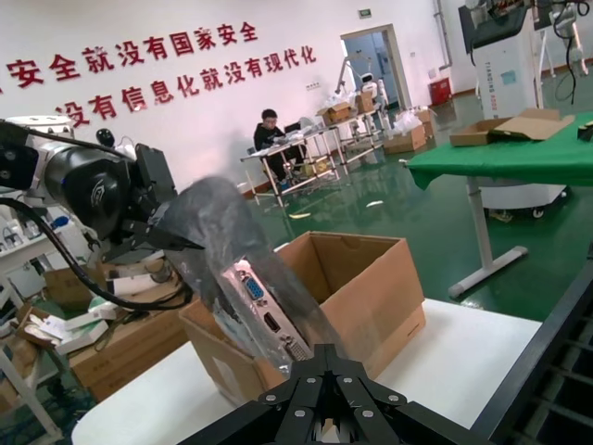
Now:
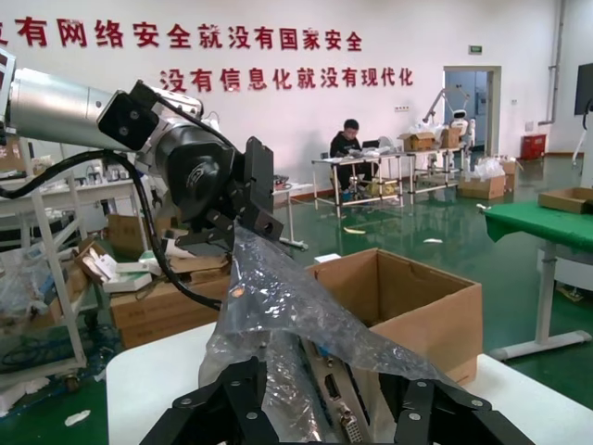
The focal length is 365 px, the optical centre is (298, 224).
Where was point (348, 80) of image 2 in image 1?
[254, 70]
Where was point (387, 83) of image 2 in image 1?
[292, 65]
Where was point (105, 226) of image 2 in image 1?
[43, 286]
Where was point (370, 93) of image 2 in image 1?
[278, 78]
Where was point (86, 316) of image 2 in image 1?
[49, 386]
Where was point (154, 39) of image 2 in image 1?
[36, 76]
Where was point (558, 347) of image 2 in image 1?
[501, 267]
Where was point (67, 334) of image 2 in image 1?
[30, 412]
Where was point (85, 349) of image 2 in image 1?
[57, 420]
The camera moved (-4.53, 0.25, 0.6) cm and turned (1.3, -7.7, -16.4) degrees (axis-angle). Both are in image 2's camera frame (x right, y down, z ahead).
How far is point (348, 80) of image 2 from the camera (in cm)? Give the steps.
Match in image 1: (254, 70)
Lens distortion: small
Corrected for the turn = (254, 70) rotated by (-1.3, 7.7, 16.4) degrees = (346, 80)
Parallax in x = 346 - 348 = -2 px, too small to triangulate
Depth by eye ≈ 537.5 cm
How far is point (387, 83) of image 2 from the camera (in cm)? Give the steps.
Match in image 1: (292, 65)
Lens distortion: small
Corrected for the turn = (292, 65) rotated by (-1.3, 7.7, 16.4) degrees = (385, 84)
Parallax in x = 385 - 387 = -2 px, too small to triangulate
Depth by eye ≈ 565.5 cm
